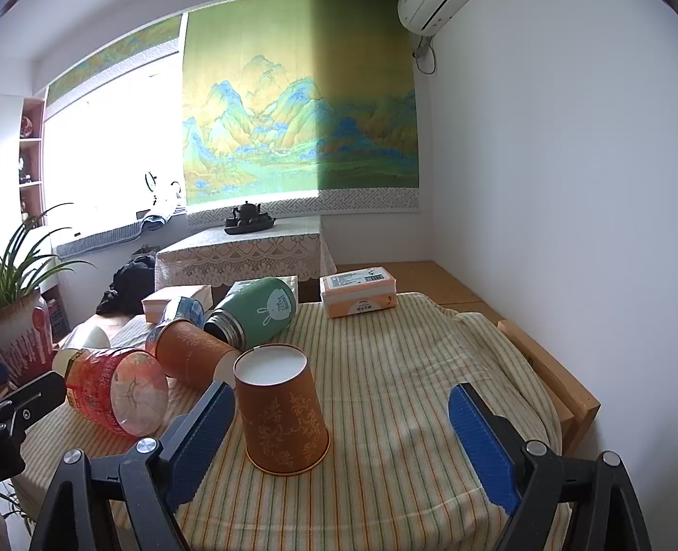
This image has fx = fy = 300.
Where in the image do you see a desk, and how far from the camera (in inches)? column 411, row 354, 13.2 inches
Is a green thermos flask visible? yes
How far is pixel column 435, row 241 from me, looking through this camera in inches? 71.0
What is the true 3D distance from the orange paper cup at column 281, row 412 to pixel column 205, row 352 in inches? 5.2
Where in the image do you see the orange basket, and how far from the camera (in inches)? not in view
